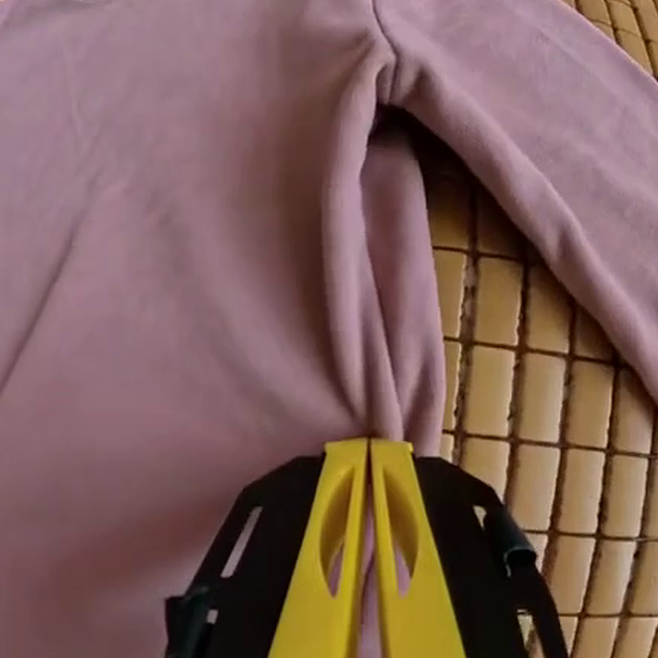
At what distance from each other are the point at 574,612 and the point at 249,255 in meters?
0.239

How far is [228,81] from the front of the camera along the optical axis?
0.247 metres

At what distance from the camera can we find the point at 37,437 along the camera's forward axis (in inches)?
7.62

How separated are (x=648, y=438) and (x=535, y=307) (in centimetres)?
8.9

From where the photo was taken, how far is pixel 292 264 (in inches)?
7.96

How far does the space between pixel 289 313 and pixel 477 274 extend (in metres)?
0.091

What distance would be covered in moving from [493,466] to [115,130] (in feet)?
0.963

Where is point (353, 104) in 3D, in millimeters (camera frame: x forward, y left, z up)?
(189, -9, 103)

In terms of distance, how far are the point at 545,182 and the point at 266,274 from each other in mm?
139

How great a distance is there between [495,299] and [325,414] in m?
0.097

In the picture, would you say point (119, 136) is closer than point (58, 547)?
No

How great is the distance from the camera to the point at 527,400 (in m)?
0.187

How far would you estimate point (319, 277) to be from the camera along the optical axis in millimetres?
197

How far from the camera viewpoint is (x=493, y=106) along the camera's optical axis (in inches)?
8.82

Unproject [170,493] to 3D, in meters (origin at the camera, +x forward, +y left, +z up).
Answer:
(0.183, 0.076, -0.073)

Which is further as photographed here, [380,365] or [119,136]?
[119,136]

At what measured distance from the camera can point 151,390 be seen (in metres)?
0.197

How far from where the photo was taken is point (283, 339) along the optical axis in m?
0.192

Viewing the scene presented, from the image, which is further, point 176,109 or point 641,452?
point 176,109

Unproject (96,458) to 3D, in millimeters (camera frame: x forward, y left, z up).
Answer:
(189, 115, -57)

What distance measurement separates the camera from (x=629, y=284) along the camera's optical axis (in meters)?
0.192
